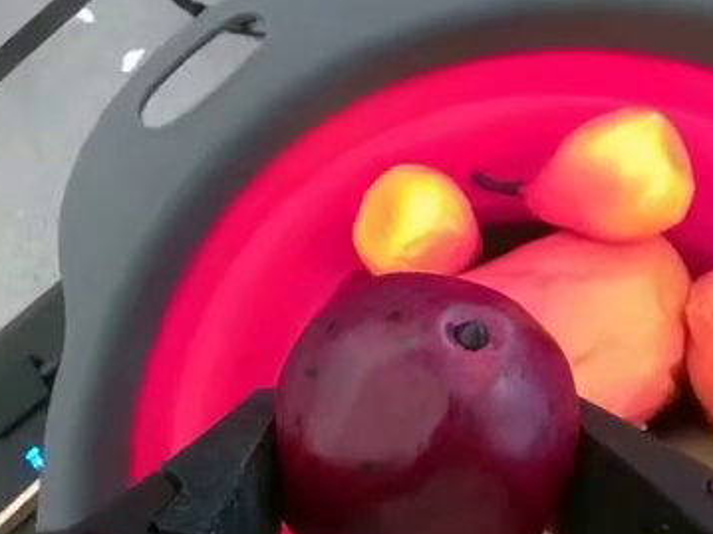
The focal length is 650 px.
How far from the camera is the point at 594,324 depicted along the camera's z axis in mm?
134

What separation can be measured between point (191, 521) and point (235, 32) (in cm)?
11.3

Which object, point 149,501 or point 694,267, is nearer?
point 149,501

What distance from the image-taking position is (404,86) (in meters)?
0.14

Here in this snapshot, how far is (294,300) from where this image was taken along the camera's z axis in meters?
0.15

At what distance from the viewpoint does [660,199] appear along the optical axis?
131mm

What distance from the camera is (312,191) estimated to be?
14.8cm

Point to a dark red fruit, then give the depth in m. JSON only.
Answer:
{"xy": [427, 457], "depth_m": 0.075}

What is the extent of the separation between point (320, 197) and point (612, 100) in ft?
0.22

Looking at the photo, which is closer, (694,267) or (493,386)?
(493,386)

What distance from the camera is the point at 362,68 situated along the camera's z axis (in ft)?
0.43

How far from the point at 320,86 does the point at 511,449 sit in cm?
8.4

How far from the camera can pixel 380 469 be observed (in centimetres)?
7.6

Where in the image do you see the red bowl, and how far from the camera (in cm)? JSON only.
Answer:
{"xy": [213, 314], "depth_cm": 13.9}

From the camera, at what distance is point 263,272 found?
5.71 inches

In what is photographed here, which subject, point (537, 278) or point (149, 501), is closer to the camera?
point (149, 501)

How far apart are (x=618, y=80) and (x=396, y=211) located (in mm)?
55

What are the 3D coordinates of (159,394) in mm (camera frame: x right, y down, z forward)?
(-40, 26, 130)

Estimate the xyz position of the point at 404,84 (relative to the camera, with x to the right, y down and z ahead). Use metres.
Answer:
(0.010, -0.039, 0.139)
